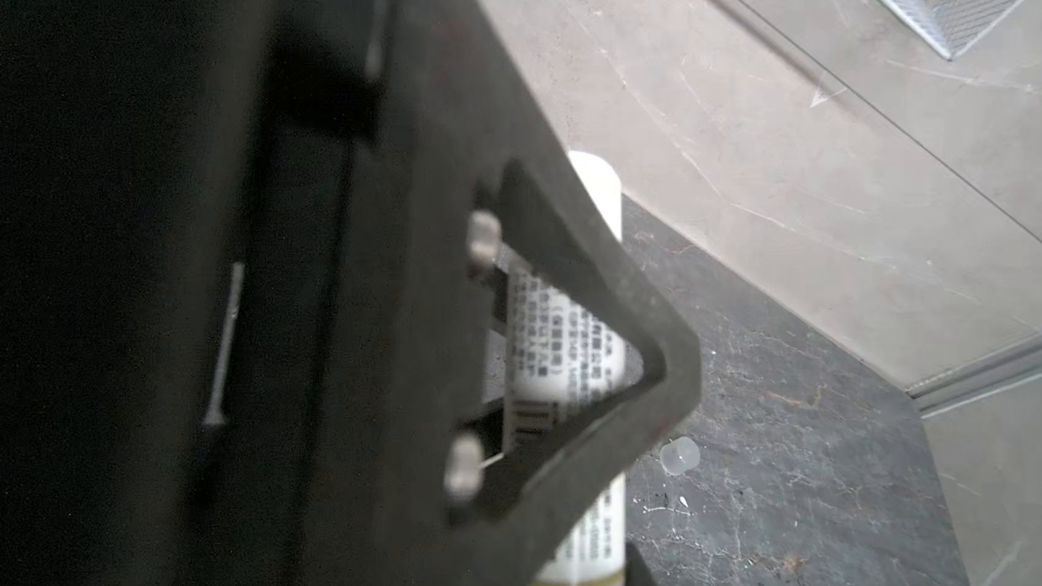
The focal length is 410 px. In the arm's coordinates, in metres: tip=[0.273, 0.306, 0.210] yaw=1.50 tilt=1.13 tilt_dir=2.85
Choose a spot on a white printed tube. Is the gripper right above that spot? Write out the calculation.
White printed tube: at (560, 360)
Going straight down, the gripper lands at: (558, 556)
Offset right in the picture ≈ -0.017 m
Offset up in the picture ≈ 0.025 m
Picture right, in the arm's axes = (cos(yaw), sin(yaw)) = (cos(1.50), sin(1.50)) = (0.071, 0.997)
Picture up, in the arm's axes = (-sin(yaw), cos(yaw)) = (-0.997, 0.071)
Move = offset right × picture right + offset up × picture up = -0.017 × (0.071, 0.997) + 0.025 × (-0.997, 0.071) = (-0.026, -0.015) m
Target = tip + move = (0.273, 0.306) + (-0.026, -0.015) = (0.247, 0.291) m
Distance to move = √((-0.026)² + (-0.015)²) = 0.030 m
Lined up (within 0.02 m)? 0.030 ≥ 0.02, so no
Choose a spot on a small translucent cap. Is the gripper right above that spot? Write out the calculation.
Small translucent cap: at (680, 455)
Going straight down, the gripper lands at: (558, 556)
Offset right in the picture ≈ 0.197 m
Offset up in the picture ≈ 0.101 m
Picture right, in the arm's axes = (cos(yaw), sin(yaw)) = (cos(1.50), sin(1.50)) = (0.071, 0.997)
Picture up, in the arm's axes = (-sin(yaw), cos(yaw)) = (-0.997, 0.071)
Move = offset right × picture right + offset up × picture up = 0.197 × (0.071, 0.997) + 0.101 × (-0.997, 0.071) = (-0.087, 0.204) m
Target = tip + move = (0.273, 0.306) + (-0.087, 0.204) = (0.186, 0.510) m
Distance to move = √((-0.087)² + 0.204²) = 0.222 m
Lined up (within 0.02 m)? 0.222 ≥ 0.02, so no
